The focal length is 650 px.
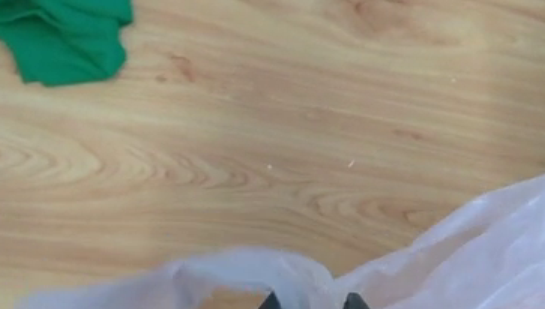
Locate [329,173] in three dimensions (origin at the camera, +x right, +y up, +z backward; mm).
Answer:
(44, -15, -492)

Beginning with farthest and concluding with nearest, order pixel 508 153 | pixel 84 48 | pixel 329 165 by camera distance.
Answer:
pixel 508 153 > pixel 329 165 > pixel 84 48

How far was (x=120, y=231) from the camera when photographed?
17.48 inches

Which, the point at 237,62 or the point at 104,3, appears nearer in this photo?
the point at 104,3

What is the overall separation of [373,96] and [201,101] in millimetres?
137

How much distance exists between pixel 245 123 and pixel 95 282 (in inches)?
6.21

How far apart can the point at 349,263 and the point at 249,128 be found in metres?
0.125

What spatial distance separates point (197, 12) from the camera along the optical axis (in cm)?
51.6

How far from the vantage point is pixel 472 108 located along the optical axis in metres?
0.541

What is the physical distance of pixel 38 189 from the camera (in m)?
0.443

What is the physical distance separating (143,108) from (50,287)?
0.141 meters

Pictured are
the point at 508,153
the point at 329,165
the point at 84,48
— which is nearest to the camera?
the point at 84,48

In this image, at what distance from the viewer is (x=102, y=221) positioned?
17.48 inches

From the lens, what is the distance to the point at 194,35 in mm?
509

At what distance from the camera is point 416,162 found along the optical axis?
1.678 ft

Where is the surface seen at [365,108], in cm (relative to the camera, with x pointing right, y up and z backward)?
(7.5, 3.6, -51.9)

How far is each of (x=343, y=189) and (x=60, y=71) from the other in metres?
0.218

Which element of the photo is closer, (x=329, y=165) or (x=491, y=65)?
(x=329, y=165)

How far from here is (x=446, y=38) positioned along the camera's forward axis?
1.837 feet

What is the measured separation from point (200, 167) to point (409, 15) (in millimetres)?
228

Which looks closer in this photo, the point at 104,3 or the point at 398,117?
the point at 104,3

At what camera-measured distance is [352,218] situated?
0.483 m

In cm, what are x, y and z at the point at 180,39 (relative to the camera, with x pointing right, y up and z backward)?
(-6.8, 8.5, -50.5)
